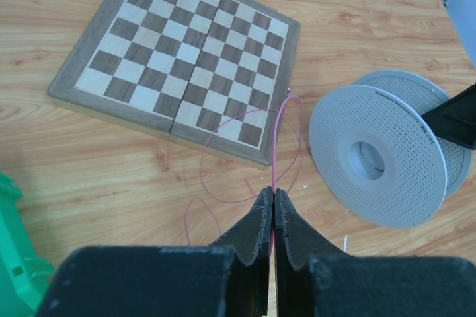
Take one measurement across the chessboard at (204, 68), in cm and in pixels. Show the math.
Real size ≈ 28.9 cm
Opposite edges: (83, 30), (287, 94)
Apparent size = √((287 − 83)² + (94 − 30)²) = 214 px
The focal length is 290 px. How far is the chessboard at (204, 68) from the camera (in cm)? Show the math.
Distance from the camera = focal length × real size ÷ apparent size = 290 × 28.9 ÷ 214 = 39.2 cm
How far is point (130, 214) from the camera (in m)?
0.341
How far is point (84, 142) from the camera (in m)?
0.348
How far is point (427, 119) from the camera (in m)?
0.324
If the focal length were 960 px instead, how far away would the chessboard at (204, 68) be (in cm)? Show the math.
Distance from the camera = focal length × real size ÷ apparent size = 960 × 28.9 ÷ 214 = 129.6 cm
